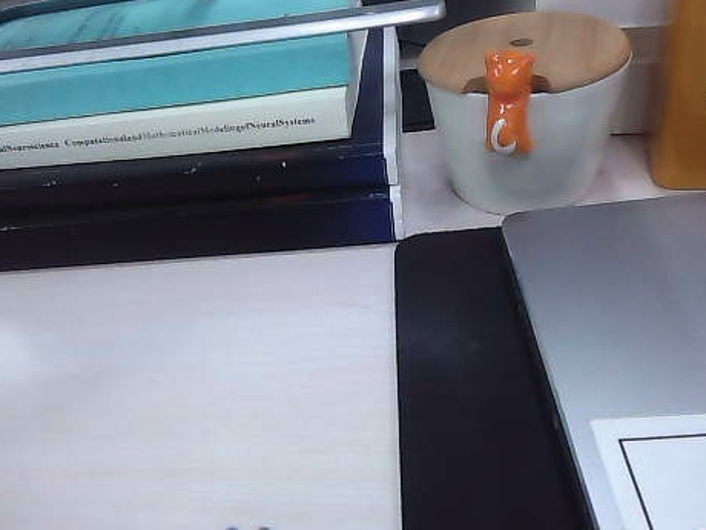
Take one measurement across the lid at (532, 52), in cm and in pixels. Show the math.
Real span ≈ 10.2 cm
Edge pixels: (424, 52), (630, 52)
Apparent span = 630 - 424 = 206 px
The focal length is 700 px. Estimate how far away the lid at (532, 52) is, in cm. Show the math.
Depth = focal length · real span / apparent span = 700 · 10.2 / 206 = 34.7 cm
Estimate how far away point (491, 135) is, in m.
0.33
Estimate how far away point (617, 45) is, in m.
0.35
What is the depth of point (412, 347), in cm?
30.3
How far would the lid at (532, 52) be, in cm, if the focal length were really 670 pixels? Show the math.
Depth = focal length · real span / apparent span = 670 · 10.2 / 206 = 33.2 cm
